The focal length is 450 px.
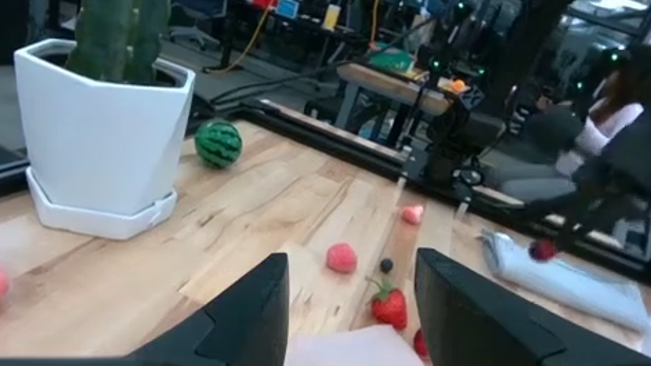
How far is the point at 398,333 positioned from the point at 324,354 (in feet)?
0.287

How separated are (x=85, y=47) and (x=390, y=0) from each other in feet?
12.005

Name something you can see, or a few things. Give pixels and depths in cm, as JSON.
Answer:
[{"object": "table", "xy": [263, 229], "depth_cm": 48.4}]

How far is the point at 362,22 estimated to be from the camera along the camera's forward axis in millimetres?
3774

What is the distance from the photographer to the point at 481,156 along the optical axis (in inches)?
28.48

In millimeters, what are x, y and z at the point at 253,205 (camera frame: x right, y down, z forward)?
(-85, 26, 527)

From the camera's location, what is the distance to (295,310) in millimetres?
381

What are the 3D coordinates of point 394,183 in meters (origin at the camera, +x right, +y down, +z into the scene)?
(0.116, 0.000, 0.763)

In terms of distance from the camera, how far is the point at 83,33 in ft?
1.142

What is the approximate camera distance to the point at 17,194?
39.5 centimetres

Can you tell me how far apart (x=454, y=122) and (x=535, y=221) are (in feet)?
0.695

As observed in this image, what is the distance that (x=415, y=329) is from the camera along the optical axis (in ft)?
1.355

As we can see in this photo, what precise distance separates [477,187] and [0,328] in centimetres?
70.1

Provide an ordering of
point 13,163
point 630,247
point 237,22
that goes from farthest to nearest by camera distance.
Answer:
point 237,22
point 630,247
point 13,163

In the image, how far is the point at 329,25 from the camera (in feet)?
12.155

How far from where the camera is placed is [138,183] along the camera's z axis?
1.225 ft

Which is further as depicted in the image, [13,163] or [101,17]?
[13,163]

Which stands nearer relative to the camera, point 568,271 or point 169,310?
point 169,310
